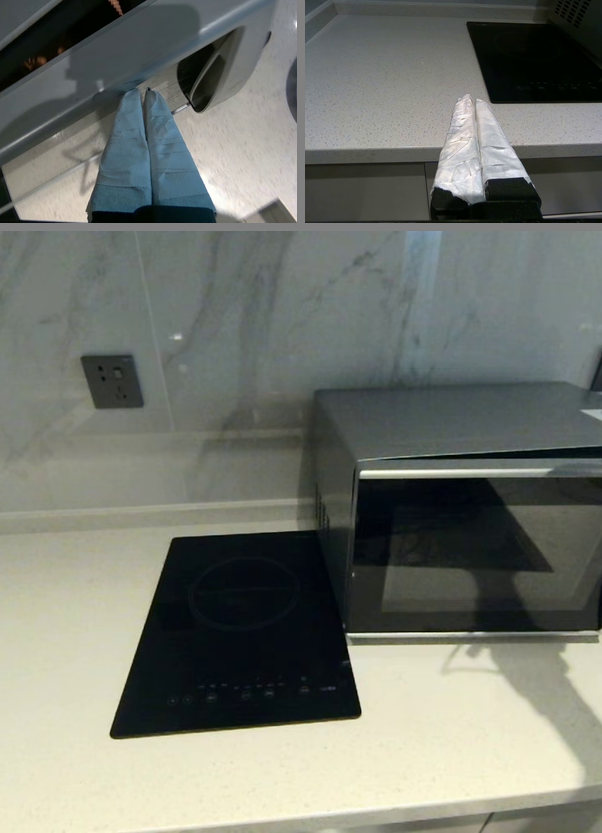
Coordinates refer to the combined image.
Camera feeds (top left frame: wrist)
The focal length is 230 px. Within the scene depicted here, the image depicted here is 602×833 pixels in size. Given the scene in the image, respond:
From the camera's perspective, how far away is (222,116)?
36.3cm

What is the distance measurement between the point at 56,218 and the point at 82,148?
0.127 metres

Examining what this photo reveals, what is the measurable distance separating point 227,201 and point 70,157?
0.828 ft

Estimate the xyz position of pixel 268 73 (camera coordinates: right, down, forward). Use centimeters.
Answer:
(17.5, -5.7, 36.2)

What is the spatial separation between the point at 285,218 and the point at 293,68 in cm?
21.2

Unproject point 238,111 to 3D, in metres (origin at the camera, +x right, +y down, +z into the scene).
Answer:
(0.132, 0.001, 0.361)

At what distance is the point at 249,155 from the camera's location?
354mm

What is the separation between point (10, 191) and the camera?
37.5 cm

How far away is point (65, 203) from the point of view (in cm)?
36.9

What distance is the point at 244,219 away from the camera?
34.7 centimetres

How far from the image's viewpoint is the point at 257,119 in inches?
14.08

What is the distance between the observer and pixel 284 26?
14.46 inches

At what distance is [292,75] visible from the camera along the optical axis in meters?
0.359

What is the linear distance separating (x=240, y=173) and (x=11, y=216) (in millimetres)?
382
